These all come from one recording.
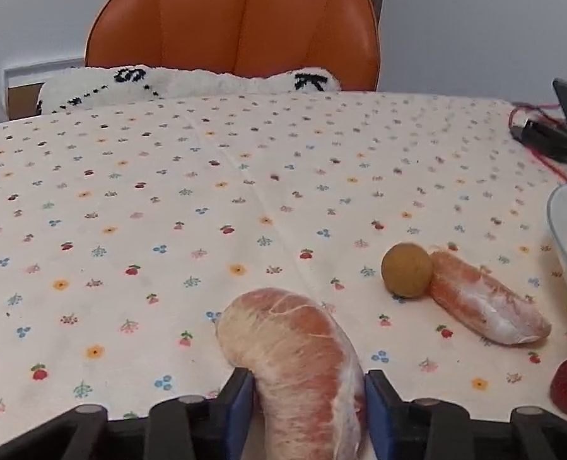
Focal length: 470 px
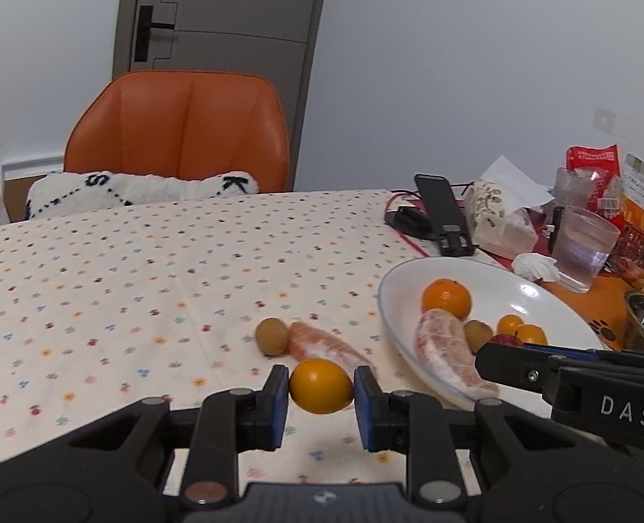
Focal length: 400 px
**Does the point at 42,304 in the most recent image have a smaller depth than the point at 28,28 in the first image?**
Yes.

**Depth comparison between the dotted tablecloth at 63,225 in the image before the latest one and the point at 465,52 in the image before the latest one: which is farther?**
The point at 465,52 in the image before the latest one.

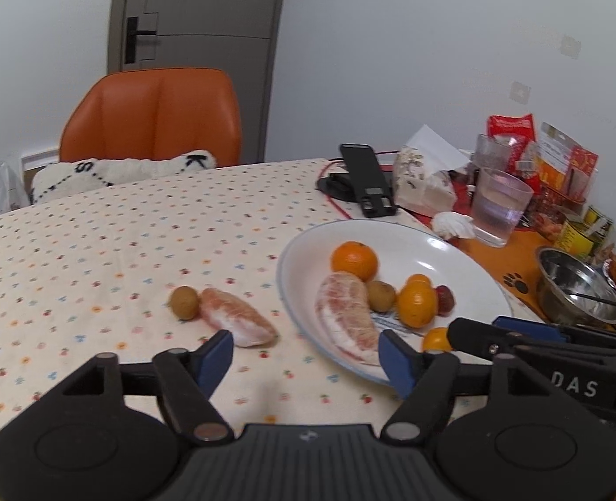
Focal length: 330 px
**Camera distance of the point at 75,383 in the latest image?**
70 millimetres.

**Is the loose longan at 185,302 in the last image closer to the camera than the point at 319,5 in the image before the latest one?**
Yes.

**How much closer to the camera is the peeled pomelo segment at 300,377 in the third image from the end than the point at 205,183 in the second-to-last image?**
579 millimetres.

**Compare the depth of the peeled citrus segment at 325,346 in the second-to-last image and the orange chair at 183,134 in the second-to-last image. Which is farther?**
The orange chair.

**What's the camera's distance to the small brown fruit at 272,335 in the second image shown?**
270 millimetres.

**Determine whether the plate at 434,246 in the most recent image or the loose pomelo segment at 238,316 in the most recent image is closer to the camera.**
The loose pomelo segment.

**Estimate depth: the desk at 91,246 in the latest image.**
302 millimetres.

